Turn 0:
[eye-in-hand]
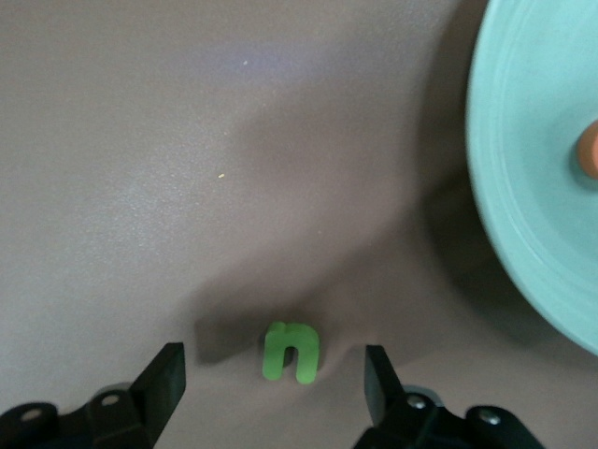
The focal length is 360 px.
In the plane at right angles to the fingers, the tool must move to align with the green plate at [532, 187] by 9.7 centimetres to the right and 7.7 centimetres up.
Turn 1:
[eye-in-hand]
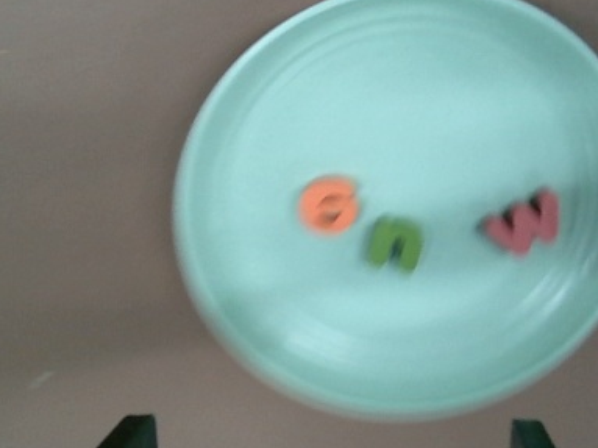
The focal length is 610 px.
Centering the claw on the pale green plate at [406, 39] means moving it 2.3 centimetres to the right and 12.0 centimetres up.
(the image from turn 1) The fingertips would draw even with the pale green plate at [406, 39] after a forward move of 9.5 centimetres.
